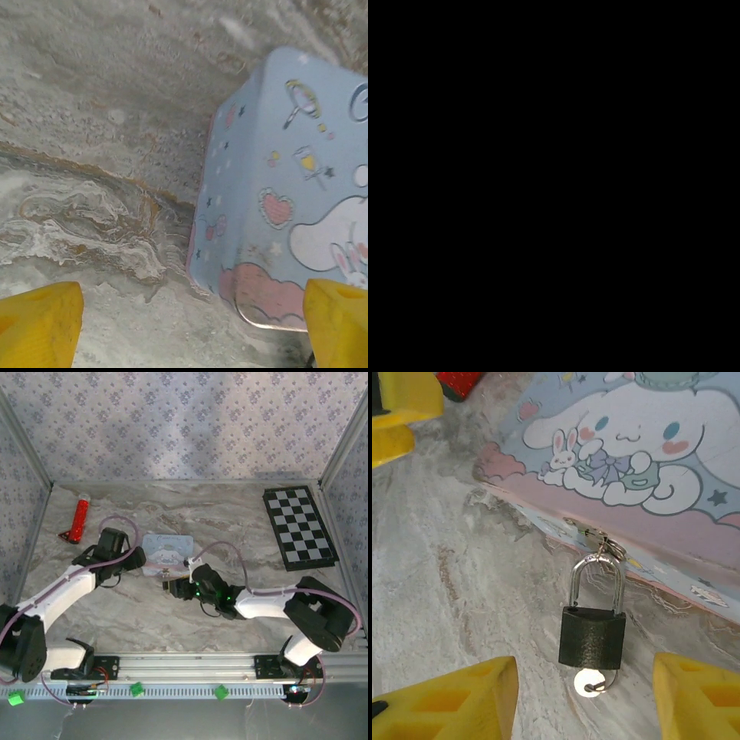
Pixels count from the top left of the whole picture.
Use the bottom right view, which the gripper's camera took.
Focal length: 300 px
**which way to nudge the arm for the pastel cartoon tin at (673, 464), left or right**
right

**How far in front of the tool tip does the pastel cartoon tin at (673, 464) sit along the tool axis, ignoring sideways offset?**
~4.0 centimetres

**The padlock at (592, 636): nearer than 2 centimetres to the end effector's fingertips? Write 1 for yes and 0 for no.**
0

